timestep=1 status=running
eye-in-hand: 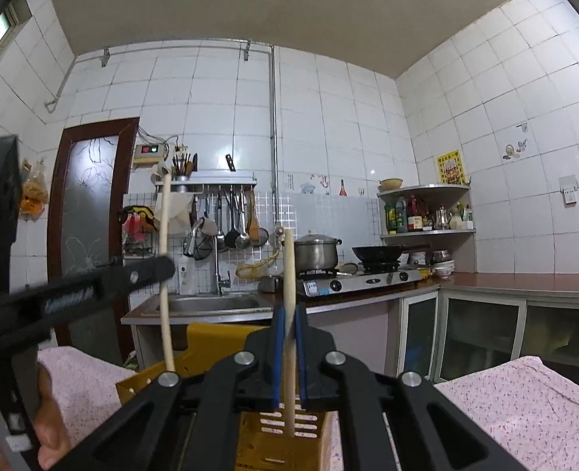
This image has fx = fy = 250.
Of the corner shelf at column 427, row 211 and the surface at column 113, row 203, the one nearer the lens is the surface at column 113, row 203.
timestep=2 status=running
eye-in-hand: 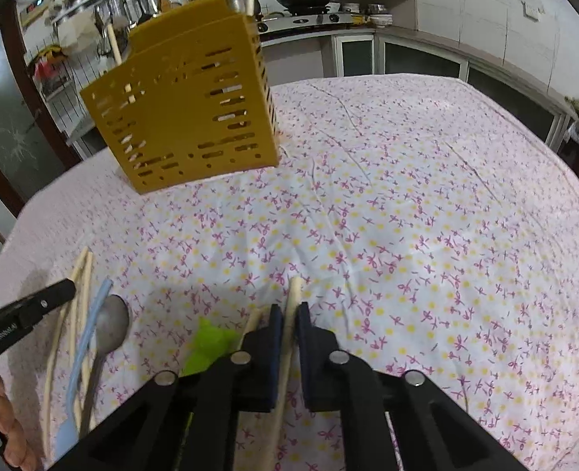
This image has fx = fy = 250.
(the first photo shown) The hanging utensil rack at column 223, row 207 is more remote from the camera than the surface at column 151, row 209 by 0.21 m.
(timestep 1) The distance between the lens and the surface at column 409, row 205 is 1.61 m.
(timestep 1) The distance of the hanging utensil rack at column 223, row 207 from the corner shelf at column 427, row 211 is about 1.41 m.
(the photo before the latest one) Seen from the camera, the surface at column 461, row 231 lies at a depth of 1.37 m.
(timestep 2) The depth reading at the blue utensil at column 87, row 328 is 0.12 m.
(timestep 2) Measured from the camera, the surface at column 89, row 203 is 0.23 m away.
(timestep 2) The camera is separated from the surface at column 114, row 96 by 0.13 m.
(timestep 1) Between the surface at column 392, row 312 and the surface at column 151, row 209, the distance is 1.31 m.
